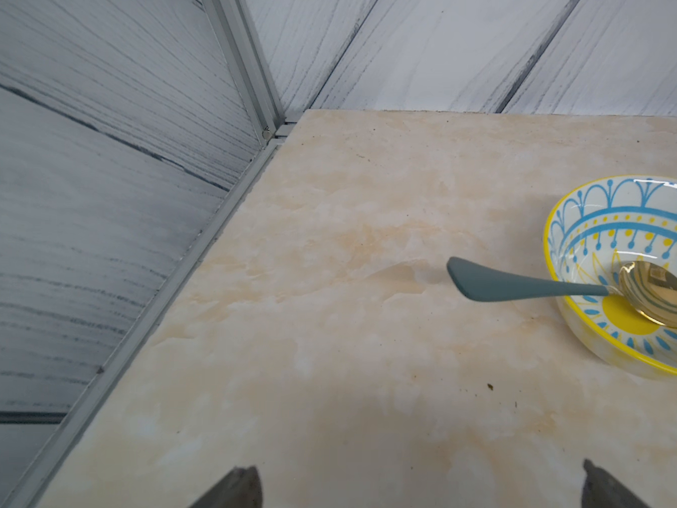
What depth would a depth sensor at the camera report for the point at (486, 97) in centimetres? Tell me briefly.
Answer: 35.8 cm, roughly.
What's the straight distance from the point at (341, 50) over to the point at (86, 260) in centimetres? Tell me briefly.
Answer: Close to 29.8 cm.
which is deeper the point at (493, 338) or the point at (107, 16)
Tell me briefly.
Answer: That would be the point at (107, 16).
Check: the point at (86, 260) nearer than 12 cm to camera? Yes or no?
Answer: No.
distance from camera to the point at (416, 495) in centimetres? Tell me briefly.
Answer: I'd say 13.9 cm.
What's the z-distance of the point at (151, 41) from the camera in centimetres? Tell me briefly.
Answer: 33.2 cm or so.
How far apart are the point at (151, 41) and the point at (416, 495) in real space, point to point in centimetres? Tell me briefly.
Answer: Around 37.4 cm, point to point.
